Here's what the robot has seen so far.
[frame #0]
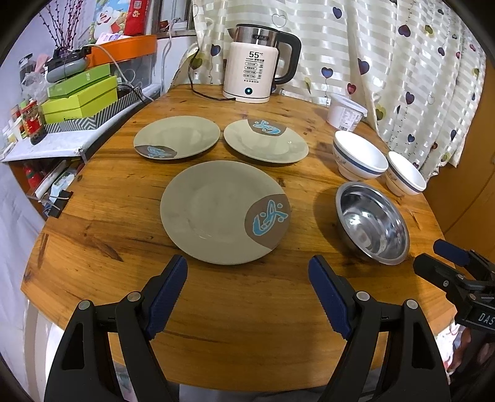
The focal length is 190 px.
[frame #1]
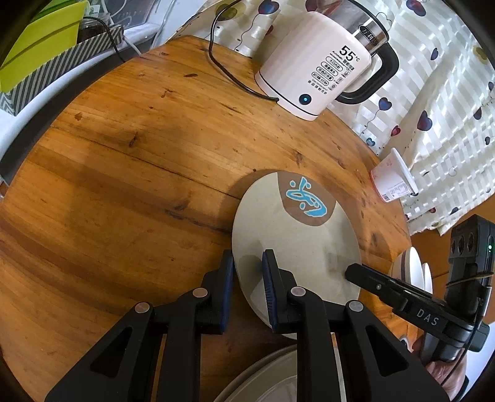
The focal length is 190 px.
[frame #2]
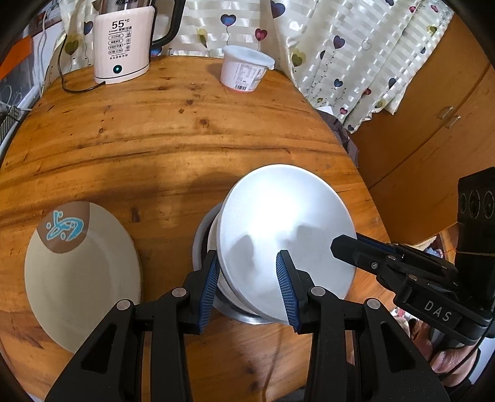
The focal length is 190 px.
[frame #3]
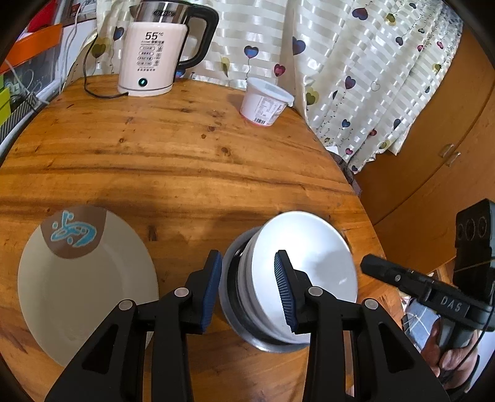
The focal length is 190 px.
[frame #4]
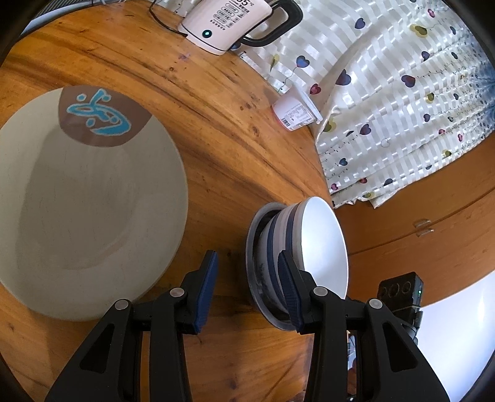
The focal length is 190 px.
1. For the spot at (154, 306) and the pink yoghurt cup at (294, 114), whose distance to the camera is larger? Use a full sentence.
From the camera's viewpoint, the farther of the spot at (154, 306) and the pink yoghurt cup at (294, 114) is the pink yoghurt cup at (294, 114).
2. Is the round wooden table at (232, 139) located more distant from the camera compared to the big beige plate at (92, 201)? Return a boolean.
true
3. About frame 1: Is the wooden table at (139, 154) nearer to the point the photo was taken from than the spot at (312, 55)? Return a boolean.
true
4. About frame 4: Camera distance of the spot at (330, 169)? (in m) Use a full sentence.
The spot at (330, 169) appears at a camera distance of 0.979 meters.
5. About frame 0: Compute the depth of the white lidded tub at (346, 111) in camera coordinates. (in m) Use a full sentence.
The z-distance from the camera to the white lidded tub at (346, 111) is 0.410 meters.
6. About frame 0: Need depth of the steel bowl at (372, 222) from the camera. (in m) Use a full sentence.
The distance from the camera to the steel bowl at (372, 222) is 0.241 meters.
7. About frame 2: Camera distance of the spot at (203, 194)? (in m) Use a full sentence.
The spot at (203, 194) sits 0.230 meters from the camera.
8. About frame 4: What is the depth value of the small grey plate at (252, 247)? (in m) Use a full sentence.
The small grey plate at (252, 247) appears at a camera distance of 0.153 meters.
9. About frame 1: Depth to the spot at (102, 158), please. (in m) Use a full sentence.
The spot at (102, 158) sits 0.112 meters from the camera.
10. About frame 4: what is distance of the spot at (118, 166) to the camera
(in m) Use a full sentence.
The camera sees the spot at (118, 166) at a depth of 0.101 meters.
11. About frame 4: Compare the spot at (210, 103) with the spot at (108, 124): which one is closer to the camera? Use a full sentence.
The nearer to the camera, of the spot at (210, 103) and the spot at (108, 124), is the spot at (108, 124).
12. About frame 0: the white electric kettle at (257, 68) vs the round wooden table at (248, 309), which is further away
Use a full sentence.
Depth comparison of the white electric kettle at (257, 68) and the round wooden table at (248, 309): the farther is the white electric kettle.
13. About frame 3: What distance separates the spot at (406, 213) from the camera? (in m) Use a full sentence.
The distance from the camera to the spot at (406, 213) is 0.723 meters.
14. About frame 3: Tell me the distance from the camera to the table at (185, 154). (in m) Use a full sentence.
The z-distance from the camera to the table at (185, 154) is 0.270 meters.
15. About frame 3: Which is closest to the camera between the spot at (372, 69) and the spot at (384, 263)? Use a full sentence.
Weighing the spot at (372, 69) against the spot at (384, 263) for camera distance, the nearer is the spot at (384, 263).
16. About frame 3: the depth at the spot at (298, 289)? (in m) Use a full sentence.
The spot at (298, 289) lies at roughly 0.081 meters from the camera.
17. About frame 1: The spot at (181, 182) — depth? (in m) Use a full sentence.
The camera is separated from the spot at (181, 182) by 0.140 meters.
